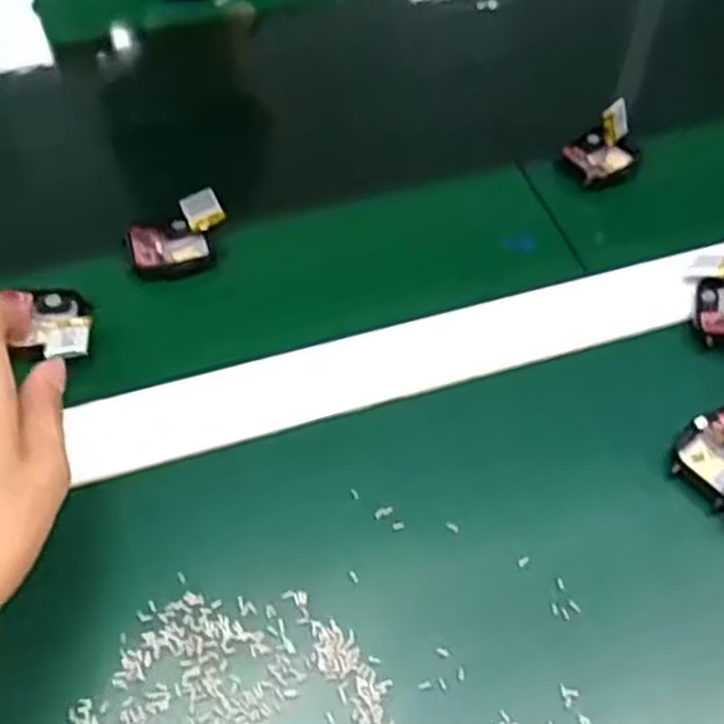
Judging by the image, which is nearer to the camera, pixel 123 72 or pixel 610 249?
pixel 610 249

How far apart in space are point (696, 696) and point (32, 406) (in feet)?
0.879

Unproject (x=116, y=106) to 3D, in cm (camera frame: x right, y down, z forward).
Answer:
(-27.6, -28.7, 96.0)

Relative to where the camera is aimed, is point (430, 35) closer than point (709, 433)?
No

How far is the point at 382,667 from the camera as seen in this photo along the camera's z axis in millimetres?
317

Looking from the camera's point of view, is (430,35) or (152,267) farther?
(430,35)

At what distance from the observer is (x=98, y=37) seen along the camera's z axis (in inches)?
35.29

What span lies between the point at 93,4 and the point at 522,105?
0.508 metres

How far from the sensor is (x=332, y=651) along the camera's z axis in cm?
32.0

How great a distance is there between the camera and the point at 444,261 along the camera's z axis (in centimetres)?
45.8

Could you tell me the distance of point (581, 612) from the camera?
331mm

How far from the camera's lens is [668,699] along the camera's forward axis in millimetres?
313

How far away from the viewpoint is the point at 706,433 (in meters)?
0.377

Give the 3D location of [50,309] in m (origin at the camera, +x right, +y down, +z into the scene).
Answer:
(-0.153, -0.026, 0.419)

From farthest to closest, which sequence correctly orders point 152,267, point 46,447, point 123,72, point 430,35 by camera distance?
point 430,35 > point 123,72 > point 152,267 > point 46,447

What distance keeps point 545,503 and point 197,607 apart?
0.489ft

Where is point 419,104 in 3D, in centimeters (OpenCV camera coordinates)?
(7.7, -34.7, 114.1)

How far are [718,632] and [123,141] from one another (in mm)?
855

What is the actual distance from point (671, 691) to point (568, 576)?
5.5cm

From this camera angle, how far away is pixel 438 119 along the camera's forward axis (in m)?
1.137

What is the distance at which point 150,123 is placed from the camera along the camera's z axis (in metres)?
0.992

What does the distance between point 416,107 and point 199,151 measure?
306mm

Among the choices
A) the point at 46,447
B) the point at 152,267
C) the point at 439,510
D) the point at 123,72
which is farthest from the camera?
the point at 123,72
